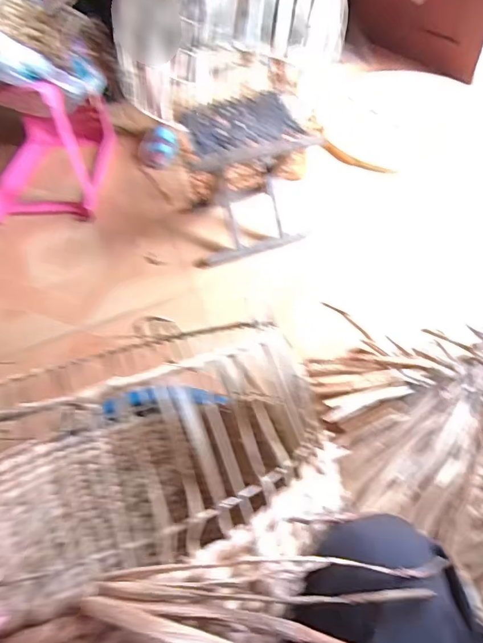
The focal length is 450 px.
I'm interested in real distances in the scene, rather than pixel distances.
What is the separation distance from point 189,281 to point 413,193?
849 millimetres

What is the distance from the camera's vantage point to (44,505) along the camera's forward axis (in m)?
0.752

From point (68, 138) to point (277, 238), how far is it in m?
0.628

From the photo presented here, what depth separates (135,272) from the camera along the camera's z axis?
122.5 cm

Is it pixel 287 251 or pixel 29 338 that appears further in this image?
pixel 287 251

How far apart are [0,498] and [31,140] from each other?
126.4 centimetres

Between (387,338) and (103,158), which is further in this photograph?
(103,158)

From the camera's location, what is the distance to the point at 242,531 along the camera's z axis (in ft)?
1.239

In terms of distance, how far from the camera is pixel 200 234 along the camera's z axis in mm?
1291

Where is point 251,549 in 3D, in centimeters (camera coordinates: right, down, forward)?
(0.8, 18.9, 37.4)

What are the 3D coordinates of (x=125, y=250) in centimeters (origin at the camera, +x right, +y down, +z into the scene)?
(-32.4, -19.9, 125.9)

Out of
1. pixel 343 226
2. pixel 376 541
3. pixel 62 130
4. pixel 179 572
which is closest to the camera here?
pixel 179 572

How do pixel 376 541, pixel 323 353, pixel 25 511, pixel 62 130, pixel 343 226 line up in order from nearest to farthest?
pixel 376 541, pixel 25 511, pixel 323 353, pixel 62 130, pixel 343 226

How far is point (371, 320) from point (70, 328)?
731mm

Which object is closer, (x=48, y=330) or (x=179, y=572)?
(x=179, y=572)

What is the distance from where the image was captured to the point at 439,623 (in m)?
0.358

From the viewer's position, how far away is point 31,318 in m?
1.120

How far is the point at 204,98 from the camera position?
1355 millimetres

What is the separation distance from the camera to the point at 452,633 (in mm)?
356

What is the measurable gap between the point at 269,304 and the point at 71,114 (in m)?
0.942

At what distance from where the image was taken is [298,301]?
1124mm

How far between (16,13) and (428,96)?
136.2 cm

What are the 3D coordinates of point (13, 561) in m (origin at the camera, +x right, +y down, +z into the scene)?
(-0.345, 0.363, 0.685)
